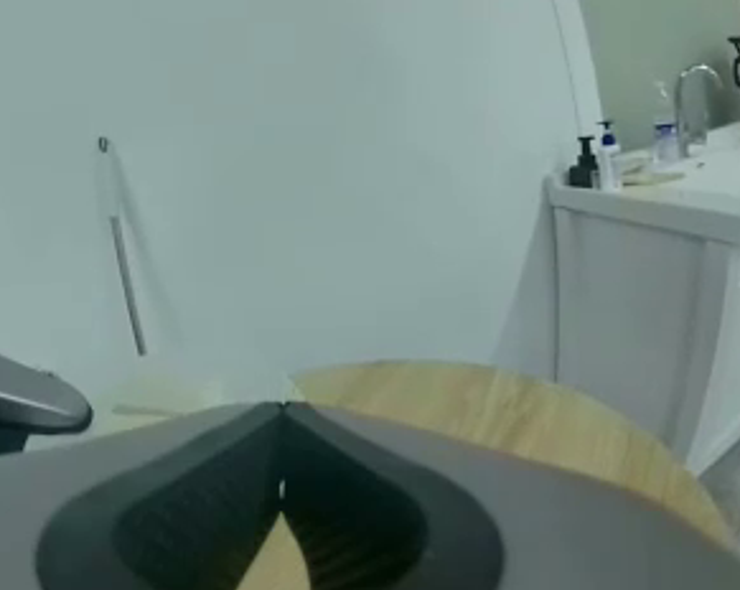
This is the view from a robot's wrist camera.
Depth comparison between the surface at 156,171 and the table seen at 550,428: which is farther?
The surface at 156,171
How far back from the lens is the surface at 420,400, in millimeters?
460 mm
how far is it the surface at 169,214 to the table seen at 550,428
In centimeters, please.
75.0 cm
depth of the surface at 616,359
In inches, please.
34.3 in
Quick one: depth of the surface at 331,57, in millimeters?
700 mm
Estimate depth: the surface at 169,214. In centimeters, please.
72.2 cm
